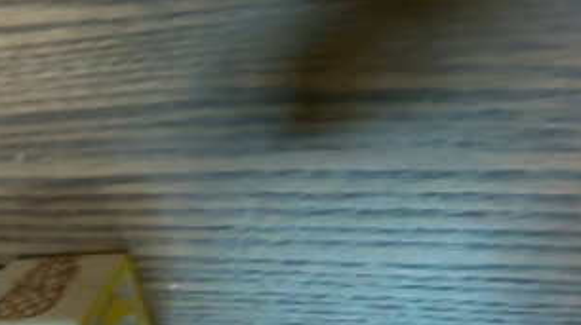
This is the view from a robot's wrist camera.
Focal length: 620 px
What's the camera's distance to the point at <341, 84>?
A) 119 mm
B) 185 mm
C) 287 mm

A

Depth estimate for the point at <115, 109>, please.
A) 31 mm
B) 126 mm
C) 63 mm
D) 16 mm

B

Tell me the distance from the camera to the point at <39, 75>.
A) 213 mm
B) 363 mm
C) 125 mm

C

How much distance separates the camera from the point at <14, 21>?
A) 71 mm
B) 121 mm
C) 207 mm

B

